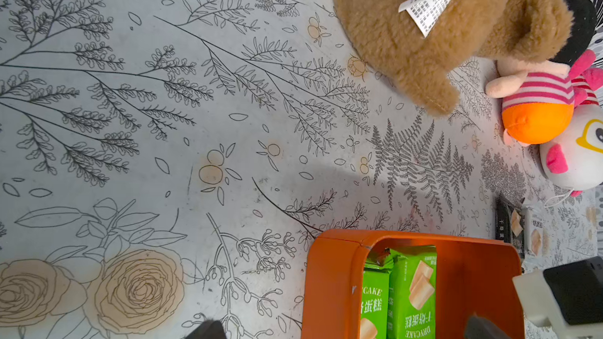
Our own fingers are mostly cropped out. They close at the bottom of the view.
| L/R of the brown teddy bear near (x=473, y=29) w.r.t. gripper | right |
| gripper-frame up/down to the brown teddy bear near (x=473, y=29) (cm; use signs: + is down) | -9 |
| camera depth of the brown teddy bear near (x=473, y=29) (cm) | 17 |
